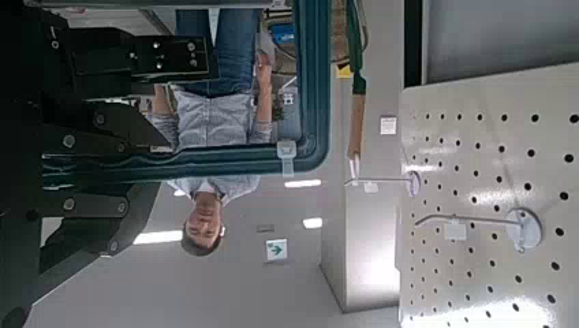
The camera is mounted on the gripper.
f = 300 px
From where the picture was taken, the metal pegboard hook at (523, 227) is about 254 mm away.
